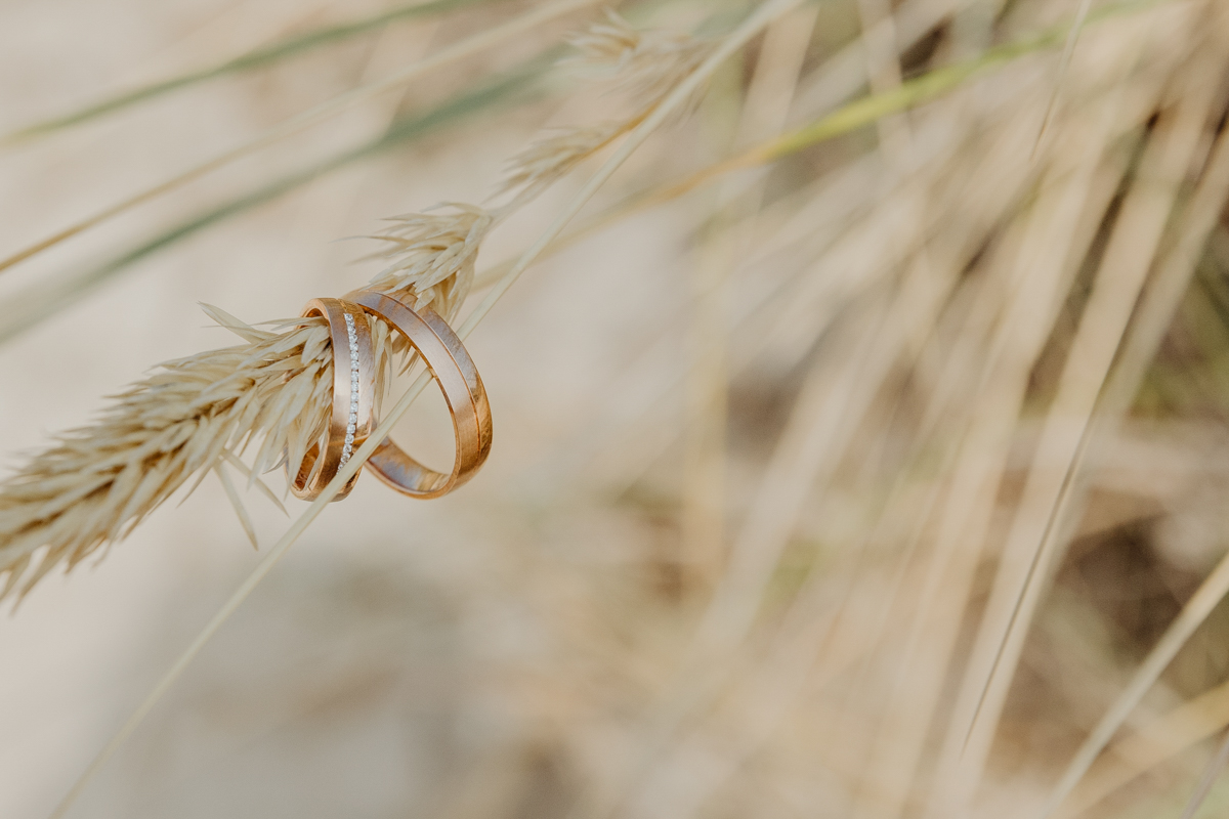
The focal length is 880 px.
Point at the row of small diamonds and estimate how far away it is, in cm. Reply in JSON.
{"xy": [352, 391], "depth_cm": 8.5}
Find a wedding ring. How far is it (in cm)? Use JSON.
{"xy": [455, 395], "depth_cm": 9.6}
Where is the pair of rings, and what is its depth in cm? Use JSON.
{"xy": [364, 388], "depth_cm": 8.5}
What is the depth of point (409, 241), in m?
0.09
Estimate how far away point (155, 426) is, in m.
0.07
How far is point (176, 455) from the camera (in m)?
0.07
